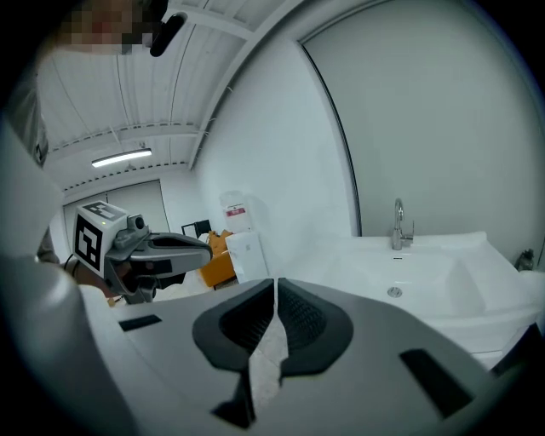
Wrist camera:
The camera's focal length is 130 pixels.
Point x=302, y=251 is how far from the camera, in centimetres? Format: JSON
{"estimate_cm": 104.8}
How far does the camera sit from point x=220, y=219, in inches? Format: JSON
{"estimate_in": 99.6}
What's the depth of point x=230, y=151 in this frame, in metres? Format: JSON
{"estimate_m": 1.586}
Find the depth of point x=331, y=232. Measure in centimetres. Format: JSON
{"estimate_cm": 81.6}
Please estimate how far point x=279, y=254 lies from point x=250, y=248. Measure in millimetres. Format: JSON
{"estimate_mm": 342}
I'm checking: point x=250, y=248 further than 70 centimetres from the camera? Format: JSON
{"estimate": true}
